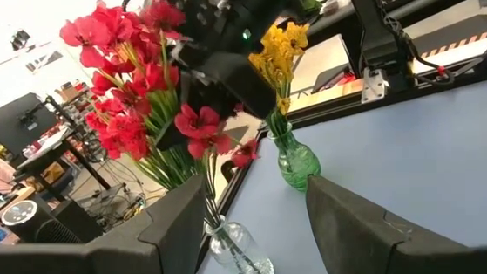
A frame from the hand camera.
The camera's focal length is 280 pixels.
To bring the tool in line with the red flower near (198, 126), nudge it left.
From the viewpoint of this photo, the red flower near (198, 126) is 25 centimetres away.
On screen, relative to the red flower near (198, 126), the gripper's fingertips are lower.
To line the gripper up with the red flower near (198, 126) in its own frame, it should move 4 centimetres to the left and 2 centimetres down.
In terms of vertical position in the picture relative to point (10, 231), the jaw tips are further up.
